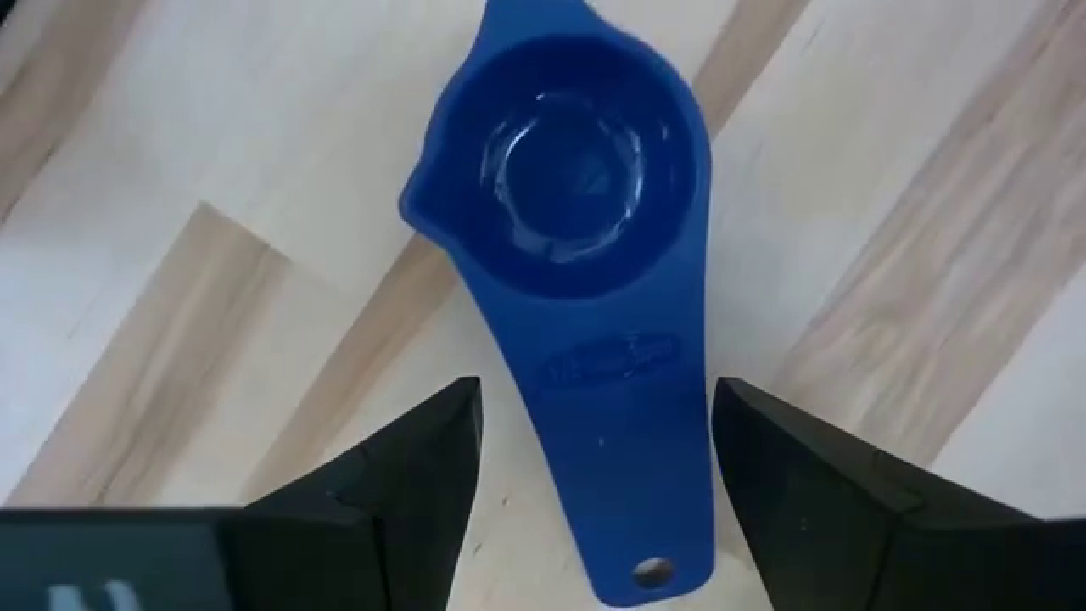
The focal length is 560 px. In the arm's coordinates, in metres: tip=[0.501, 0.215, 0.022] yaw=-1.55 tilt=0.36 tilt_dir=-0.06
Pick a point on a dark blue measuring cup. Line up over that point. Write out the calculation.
Dark blue measuring cup: pixel (569, 202)
Spot straight below the gripper: (603, 404)
Offset right in the image ≈ -0.007 m
Offset up in the image ≈ 0.040 m
Image right, in the arm's axes = (cos(yaw), sin(yaw)) = (cos(-1.55), sin(-1.55)) = (0.021, -1.000)
Image up, in the arm's axes = (-sin(yaw), cos(yaw)) = (1.000, 0.021)
Move = offset right × image right + offset up × image up = -0.007 × (0.021, -1.000) + 0.040 × (1.000, 0.021) = (0.040, 0.008) m
Target = tip + move = (0.501, 0.215) + (0.040, 0.008) = (0.541, 0.223) m
Length of the move = √(0.040² + 0.008²) = 0.041 m
Lined up before the move (within 0.02 m)? 0.041 ≥ 0.02, so no
